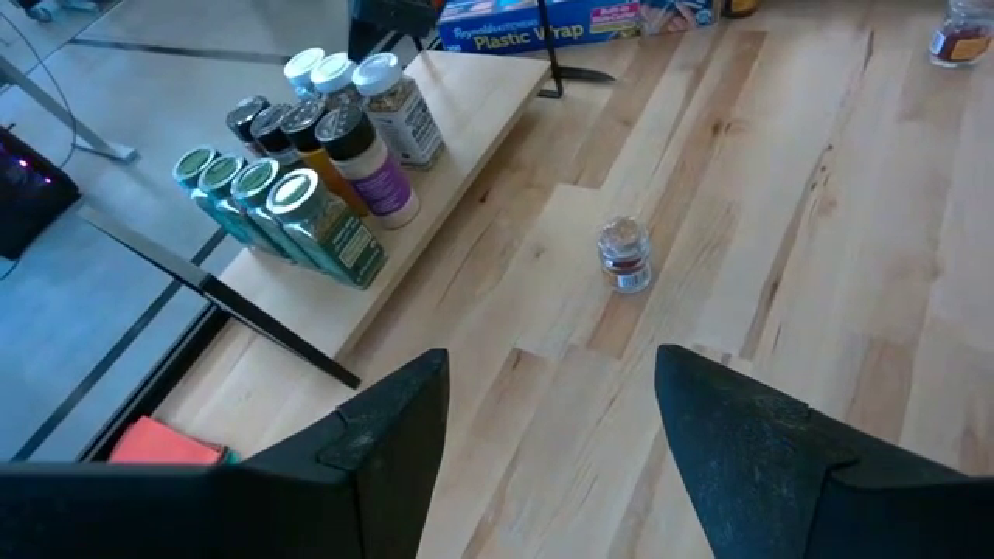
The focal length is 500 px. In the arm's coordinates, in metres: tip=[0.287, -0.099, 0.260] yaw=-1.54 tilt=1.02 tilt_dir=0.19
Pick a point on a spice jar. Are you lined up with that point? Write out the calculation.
Spice jar: pixel (398, 111)
Spot straight below the gripper: below the picture
Error right in the picture ≈ -0.143 m
Error up in the picture ≈ 0.346 m
Picture right, in the arm's axes = (cos(yaw), sin(yaw)) = (cos(-1.54), sin(-1.54)) = (0.031, -1.000)
Picture up, in the arm's axes = (-sin(yaw), cos(yaw)) = (1.000, 0.031)
Move = error right × picture right + error up × picture up = -0.143 × (0.031, -1.000) + 0.346 × (1.000, 0.031) = (0.342, 0.154) m
New position = tip + move = (0.287, -0.099) + (0.342, 0.154) = (0.629, 0.055) m
Distance to move = √(0.342² + 0.154²) = 0.375 m
Lined up (within 0.02 m)? 0.375 ≥ 0.02, so no
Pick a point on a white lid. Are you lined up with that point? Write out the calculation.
White lid: pixel (378, 75)
Spot straight below the gripper: below the picture
Error right in the picture ≈ -0.150 m
Error up in the picture ≈ 0.357 m
Picture right, in the arm's axes = (cos(yaw), sin(yaw)) = (cos(-1.54), sin(-1.54)) = (0.031, -1.000)
Picture up, in the arm's axes = (-sin(yaw), cos(yaw)) = (1.000, 0.031)
Move = error right × picture right + error up × picture up = -0.150 × (0.031, -1.000) + 0.357 × (1.000, 0.031) = (0.352, 0.161) m
New position = tip + move = (0.287, -0.099) + (0.352, 0.161) = (0.639, 0.062) m
Distance to move = √(0.352² + 0.161²) = 0.387 m
Lined up (within 0.02 m)? 0.387 ≥ 0.02, so no
